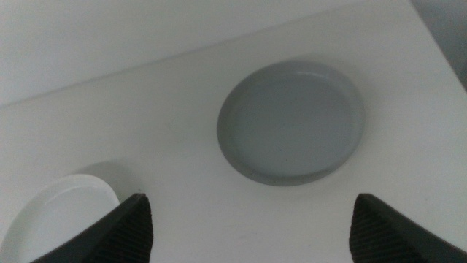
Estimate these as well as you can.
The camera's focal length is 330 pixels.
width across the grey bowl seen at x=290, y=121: 18.3 cm.
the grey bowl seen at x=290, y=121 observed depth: 43.1 cm.
